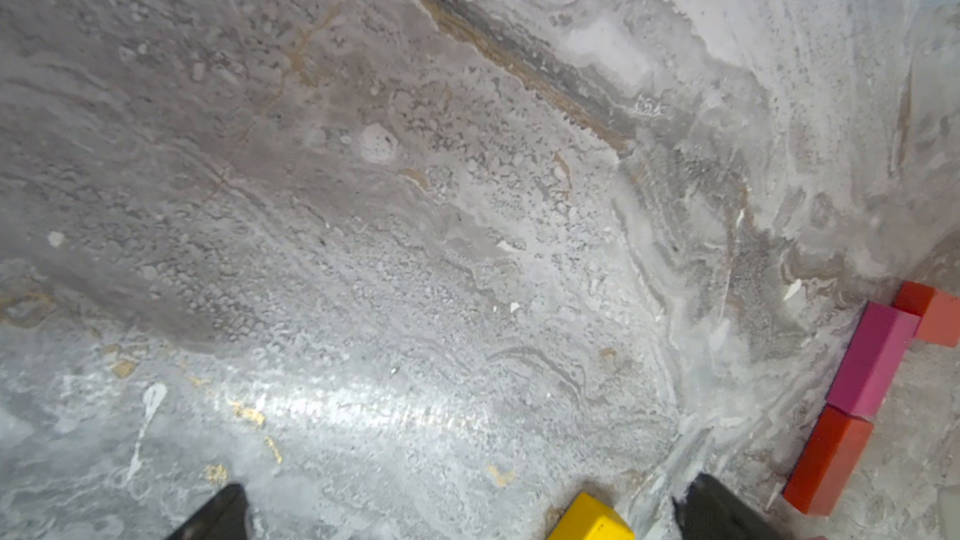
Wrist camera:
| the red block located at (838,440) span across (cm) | 3.3 |
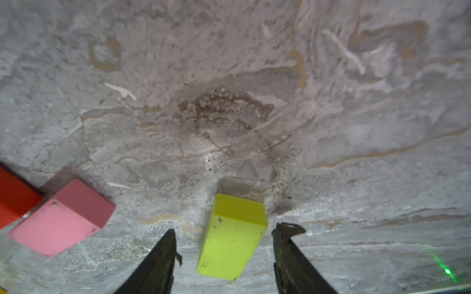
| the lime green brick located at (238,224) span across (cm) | 3.0 |
